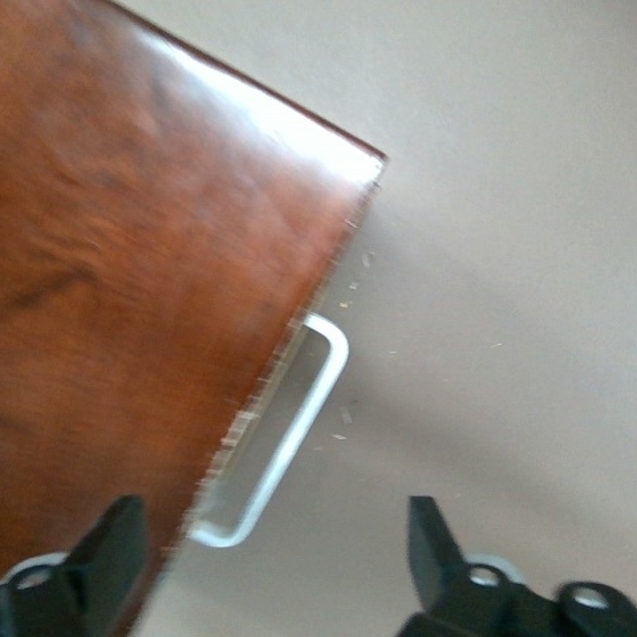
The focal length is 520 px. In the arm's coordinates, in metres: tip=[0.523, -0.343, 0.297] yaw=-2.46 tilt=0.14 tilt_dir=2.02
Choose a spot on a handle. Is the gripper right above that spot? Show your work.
Handle: at (296, 434)
Spot straight below the gripper: (307, 318)
Gap right in the picture ≈ -0.011 m
Gap up in the picture ≈ -0.109 m
Picture right, in the arm's axes = (cos(yaw), sin(yaw)) = (cos(-2.46), sin(-2.46)) = (-0.777, -0.630)
Picture up, in the arm's axes = (-sin(yaw), cos(yaw)) = (0.630, -0.777)
Move = gap right * picture right + gap up * picture up = -0.011 * (-0.777, -0.630) + (-0.109) * (0.630, -0.777) = (-0.060, 0.092) m
Target = tip + move = (0.523, -0.343) + (-0.060, 0.092) = (0.463, -0.251) m
Length of the move = sqrt((-0.060)^2 + 0.092^2) = 0.110 m
Lined up (within 0.02 m)? 0.110 >= 0.02, so no
